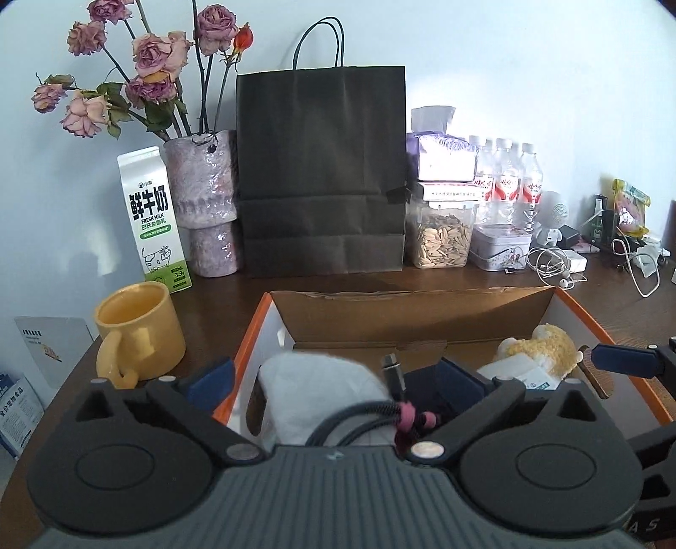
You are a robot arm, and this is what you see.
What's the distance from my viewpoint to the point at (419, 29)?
42.5 centimetres
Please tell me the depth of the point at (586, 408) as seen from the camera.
6.4 centimetres
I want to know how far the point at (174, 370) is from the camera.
30.8 centimetres
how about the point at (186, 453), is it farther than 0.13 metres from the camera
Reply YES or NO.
NO
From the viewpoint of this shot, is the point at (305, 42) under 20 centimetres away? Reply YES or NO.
NO
